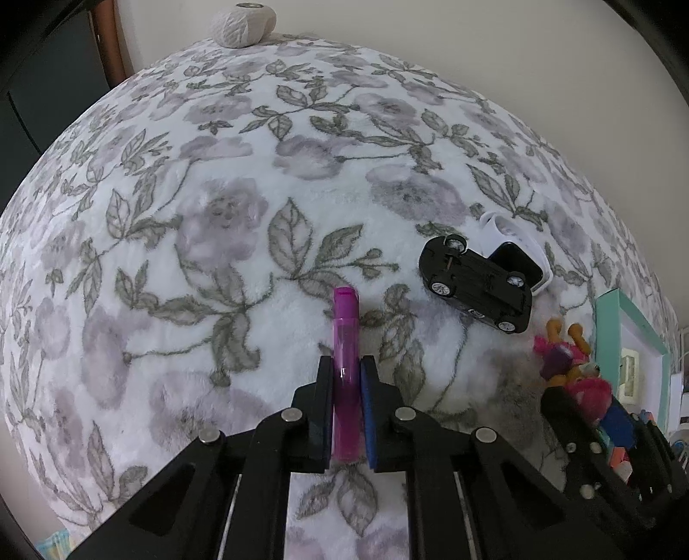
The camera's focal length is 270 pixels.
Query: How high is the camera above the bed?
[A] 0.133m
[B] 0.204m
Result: [A] 0.133m
